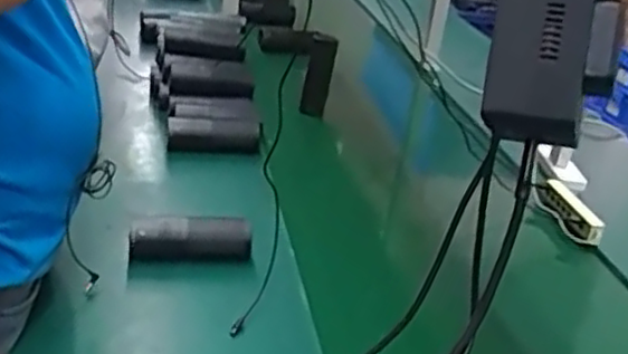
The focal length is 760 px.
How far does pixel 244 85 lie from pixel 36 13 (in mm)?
753

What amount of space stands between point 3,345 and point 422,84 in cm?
151.5

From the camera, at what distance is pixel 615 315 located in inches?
46.90

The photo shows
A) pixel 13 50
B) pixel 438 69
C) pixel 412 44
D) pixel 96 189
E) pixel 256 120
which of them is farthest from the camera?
pixel 412 44

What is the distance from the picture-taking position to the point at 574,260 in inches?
50.04

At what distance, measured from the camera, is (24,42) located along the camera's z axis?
0.760m

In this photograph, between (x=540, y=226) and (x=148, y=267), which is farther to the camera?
(x=540, y=226)

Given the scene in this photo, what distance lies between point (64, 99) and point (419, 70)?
1.455 m

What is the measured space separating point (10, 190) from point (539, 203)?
2.967 feet

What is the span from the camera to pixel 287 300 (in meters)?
0.980

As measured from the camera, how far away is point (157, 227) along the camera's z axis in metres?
1.023

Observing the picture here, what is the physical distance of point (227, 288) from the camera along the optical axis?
990 mm

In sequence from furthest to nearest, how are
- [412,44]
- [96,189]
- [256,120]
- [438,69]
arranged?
[412,44] > [438,69] > [256,120] > [96,189]

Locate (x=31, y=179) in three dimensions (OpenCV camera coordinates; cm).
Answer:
(-29.4, 0.2, 79.4)

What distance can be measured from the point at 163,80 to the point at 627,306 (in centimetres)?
94.6

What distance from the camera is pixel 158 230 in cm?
102.7

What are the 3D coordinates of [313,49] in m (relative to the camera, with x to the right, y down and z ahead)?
(-0.001, -0.273, 1.628)

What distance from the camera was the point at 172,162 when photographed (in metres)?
1.304

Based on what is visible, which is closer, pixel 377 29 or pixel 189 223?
pixel 189 223

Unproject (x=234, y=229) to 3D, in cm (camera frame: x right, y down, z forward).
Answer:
(-11.0, 7.2, 104.5)

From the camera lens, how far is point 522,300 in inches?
51.00

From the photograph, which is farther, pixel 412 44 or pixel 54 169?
pixel 412 44

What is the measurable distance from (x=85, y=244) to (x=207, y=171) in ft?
0.787
